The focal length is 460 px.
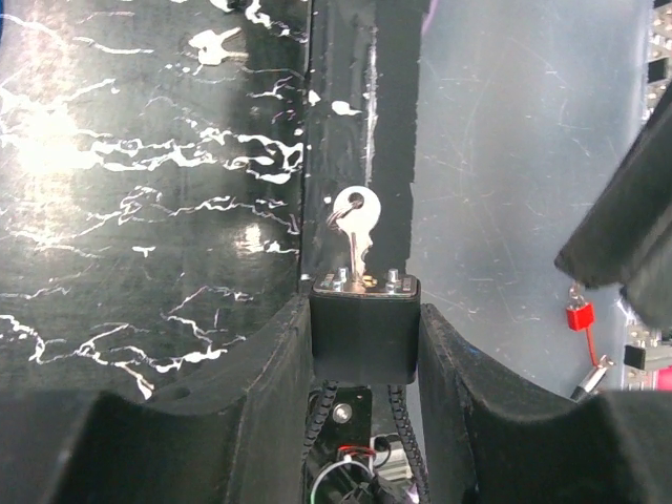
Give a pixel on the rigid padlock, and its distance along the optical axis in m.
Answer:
(365, 341), 0.134 m

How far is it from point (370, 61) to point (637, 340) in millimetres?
557

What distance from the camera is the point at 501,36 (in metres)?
0.514

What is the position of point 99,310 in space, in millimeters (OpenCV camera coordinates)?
(-187, 46, 373)

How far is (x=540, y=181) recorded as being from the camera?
549 millimetres

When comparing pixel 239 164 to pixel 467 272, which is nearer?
pixel 239 164

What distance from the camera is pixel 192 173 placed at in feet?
1.294

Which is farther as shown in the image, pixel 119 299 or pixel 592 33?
pixel 592 33

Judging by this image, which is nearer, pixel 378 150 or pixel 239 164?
pixel 239 164

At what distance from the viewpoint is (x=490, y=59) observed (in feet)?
1.670

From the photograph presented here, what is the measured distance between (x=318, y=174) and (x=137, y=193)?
0.159 m

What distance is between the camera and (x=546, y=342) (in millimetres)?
569

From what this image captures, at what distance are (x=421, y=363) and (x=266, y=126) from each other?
340 millimetres

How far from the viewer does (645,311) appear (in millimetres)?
81

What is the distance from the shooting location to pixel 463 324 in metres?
0.514

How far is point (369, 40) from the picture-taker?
0.451 m

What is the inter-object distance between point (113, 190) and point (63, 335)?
11.9 centimetres

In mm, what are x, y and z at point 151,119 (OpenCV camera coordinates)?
(-149, -108, 381)
